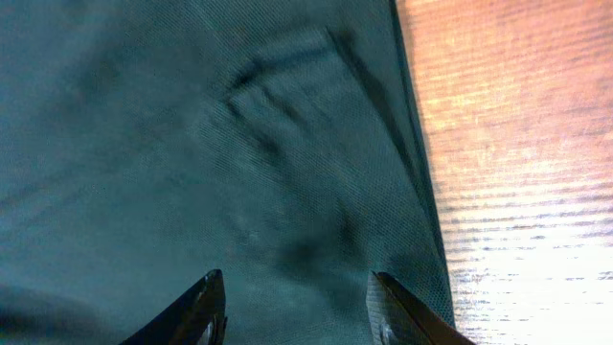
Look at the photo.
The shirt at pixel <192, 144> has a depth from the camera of 11.7 centimeters.
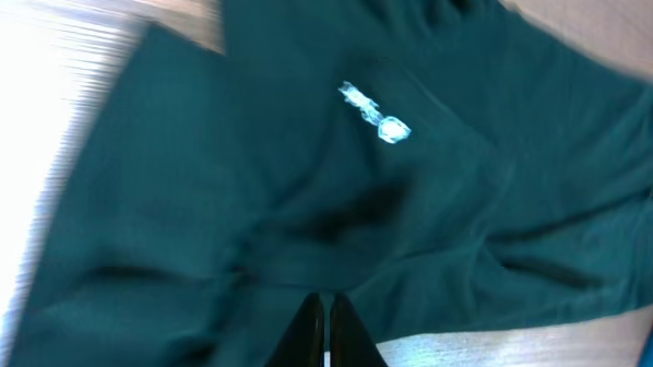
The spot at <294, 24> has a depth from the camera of 21.0 centimeters.
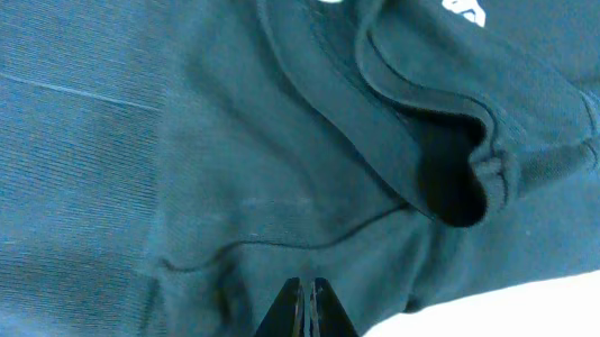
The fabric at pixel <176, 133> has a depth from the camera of 11.3 centimeters.
